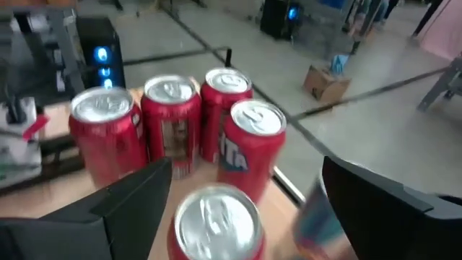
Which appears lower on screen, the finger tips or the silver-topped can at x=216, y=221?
the silver-topped can at x=216, y=221
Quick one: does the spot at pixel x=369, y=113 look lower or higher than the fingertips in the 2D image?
higher
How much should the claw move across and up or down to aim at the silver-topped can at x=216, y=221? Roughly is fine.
18 mm left; 47 mm down
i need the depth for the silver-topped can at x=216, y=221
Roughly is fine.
142 mm
